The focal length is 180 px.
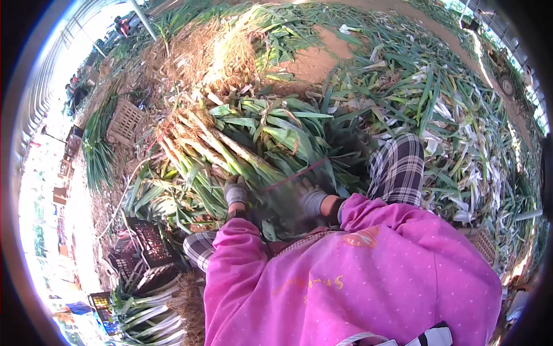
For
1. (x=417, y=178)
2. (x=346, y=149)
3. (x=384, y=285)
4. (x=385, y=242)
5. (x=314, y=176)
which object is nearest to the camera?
(x=384, y=285)

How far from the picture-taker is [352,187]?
1.875ft

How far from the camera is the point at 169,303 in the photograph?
568mm

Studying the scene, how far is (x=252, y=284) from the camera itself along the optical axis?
0.922ft

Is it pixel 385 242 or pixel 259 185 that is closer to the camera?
pixel 385 242

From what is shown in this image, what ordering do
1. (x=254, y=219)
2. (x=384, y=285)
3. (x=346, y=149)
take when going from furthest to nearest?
(x=346, y=149)
(x=254, y=219)
(x=384, y=285)

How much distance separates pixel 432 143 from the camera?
2.312ft

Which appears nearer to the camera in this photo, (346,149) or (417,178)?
(417,178)

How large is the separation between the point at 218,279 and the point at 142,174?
2.972 feet

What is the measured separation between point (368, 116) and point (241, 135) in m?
0.74

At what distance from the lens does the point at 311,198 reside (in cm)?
51.6

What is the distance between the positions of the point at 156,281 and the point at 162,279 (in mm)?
53

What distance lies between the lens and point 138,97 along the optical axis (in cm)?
121.9

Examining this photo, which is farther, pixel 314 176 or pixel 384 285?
pixel 314 176

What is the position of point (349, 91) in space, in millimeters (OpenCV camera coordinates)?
(389, -526, 933)

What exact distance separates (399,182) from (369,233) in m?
0.17

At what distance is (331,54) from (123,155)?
2.03m

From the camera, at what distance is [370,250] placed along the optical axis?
0.24m

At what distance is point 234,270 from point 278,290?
0.401ft

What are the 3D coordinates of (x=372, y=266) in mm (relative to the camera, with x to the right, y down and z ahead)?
(122, 122, 203)

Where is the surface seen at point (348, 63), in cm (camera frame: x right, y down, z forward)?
(46.1, -83.1, 102.8)

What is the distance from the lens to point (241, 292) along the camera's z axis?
0.26 m

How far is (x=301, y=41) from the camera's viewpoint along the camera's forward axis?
3.677 ft
